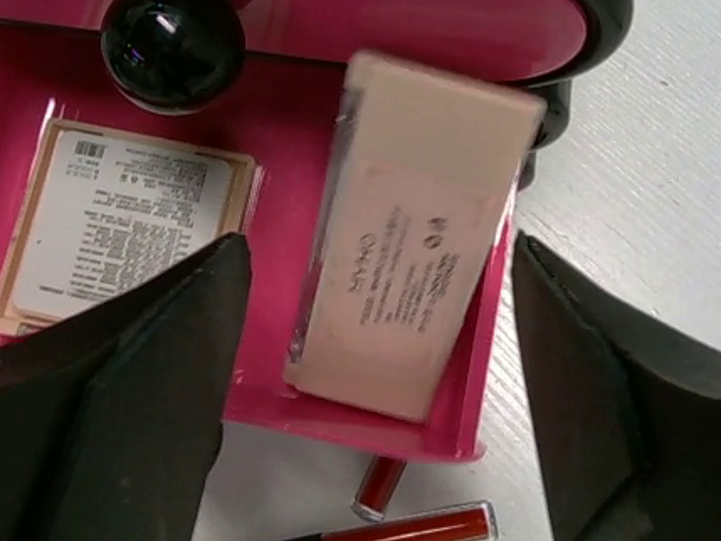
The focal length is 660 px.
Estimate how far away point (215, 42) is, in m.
0.141
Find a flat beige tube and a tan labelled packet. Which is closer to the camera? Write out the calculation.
Flat beige tube: at (407, 252), depth: about 17.4 cm
Tan labelled packet: at (123, 220), depth: about 20.7 cm
Depths: 17.4 < 20.7
Answer: flat beige tube
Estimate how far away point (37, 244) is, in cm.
20.6
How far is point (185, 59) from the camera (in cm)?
13.9
